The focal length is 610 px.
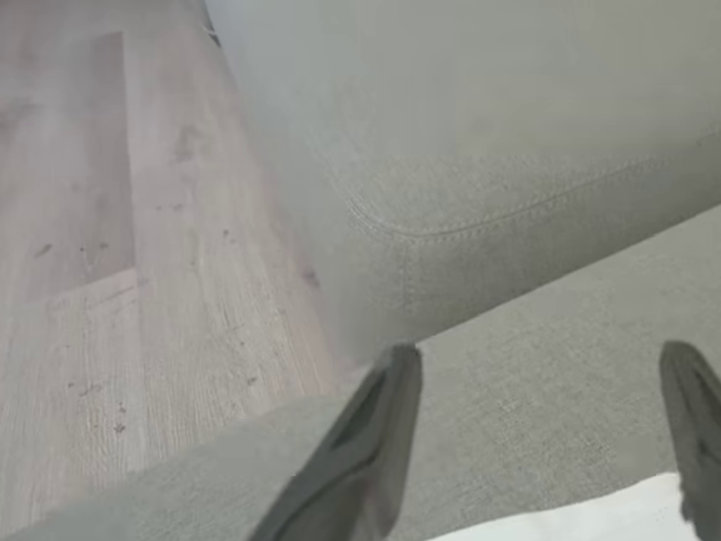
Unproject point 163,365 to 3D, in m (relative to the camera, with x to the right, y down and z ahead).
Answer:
(-0.256, 0.129, 0.914)

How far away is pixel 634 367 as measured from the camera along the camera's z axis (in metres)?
0.247

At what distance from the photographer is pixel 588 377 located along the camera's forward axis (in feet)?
0.828

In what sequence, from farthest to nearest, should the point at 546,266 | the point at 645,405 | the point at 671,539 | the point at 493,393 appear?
1. the point at 546,266
2. the point at 493,393
3. the point at 645,405
4. the point at 671,539

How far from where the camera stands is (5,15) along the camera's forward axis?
243.5cm

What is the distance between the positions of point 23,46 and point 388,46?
186.0 cm

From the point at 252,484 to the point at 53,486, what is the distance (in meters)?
0.634

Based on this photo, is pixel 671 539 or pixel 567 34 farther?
pixel 567 34

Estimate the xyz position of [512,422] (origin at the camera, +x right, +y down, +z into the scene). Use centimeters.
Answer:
(6.2, 6.4, 24.7)

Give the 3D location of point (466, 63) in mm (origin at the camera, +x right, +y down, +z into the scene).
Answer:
(91, -181, 540)

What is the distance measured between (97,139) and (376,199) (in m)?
1.191

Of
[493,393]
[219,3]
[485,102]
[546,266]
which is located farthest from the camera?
[219,3]

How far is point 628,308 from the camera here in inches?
11.10

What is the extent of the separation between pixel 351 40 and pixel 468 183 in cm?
27.2

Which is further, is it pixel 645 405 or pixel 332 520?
pixel 645 405

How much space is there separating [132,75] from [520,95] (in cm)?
147.2

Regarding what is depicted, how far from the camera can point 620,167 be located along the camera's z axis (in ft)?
1.412

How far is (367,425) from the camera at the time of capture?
9.0cm

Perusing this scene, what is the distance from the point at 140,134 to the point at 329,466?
1.496 meters

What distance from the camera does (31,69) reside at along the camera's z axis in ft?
6.404

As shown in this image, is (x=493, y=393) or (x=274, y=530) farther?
(x=493, y=393)

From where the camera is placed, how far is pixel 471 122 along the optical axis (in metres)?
0.480

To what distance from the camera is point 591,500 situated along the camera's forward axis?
203 mm
